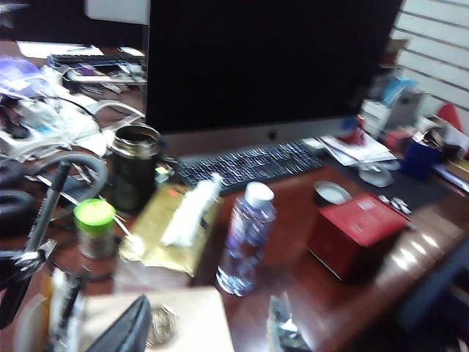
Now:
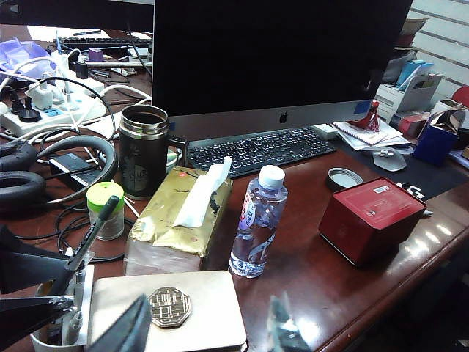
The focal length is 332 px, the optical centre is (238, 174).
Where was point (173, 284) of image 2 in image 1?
[161, 303]
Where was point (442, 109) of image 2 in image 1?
[428, 126]
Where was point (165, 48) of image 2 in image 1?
[156, 70]
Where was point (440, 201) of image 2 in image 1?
[426, 214]
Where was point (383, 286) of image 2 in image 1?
[369, 299]
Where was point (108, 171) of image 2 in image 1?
[99, 189]
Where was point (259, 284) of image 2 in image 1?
[247, 300]
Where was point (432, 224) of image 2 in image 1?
[418, 238]
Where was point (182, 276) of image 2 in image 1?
[170, 295]
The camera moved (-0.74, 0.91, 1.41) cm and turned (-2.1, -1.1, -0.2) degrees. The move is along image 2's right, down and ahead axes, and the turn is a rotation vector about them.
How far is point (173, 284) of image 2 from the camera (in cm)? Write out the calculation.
Same point in image 1: (161, 303)
Lens distortion: small
Corrected for the turn = (161, 303) rotated by (2.1, 1.1, 0.2) degrees = (168, 288)
Parallax in x = 168 - 173 = -5 px, too small to triangulate
Estimated depth: about 36.7 cm
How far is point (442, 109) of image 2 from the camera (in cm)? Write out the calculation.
Same point in image 1: (428, 126)
Lens distortion: small
Corrected for the turn = (428, 126) rotated by (2.1, 1.1, 0.2) degrees = (438, 114)
Parallax in y = 114 - 109 = 5 px, too small to triangulate
Estimated depth: about 102.8 cm
